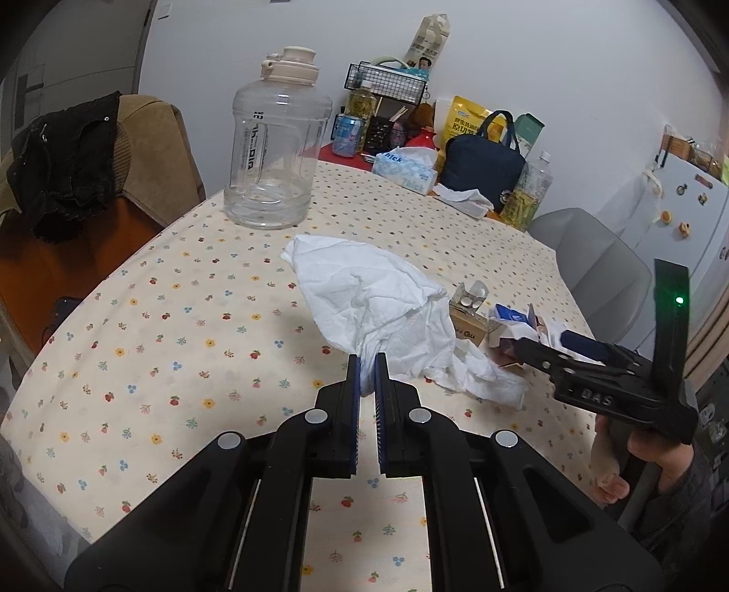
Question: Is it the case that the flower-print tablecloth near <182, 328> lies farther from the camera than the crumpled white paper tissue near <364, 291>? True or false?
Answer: True.

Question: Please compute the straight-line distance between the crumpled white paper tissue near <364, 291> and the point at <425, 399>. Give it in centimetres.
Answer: ~12.7cm.

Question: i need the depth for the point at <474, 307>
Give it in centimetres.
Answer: ~27.8cm.

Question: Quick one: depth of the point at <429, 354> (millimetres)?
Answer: ~142mm.

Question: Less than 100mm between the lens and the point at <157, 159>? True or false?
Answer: False.

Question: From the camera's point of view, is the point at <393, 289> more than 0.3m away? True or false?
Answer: False.

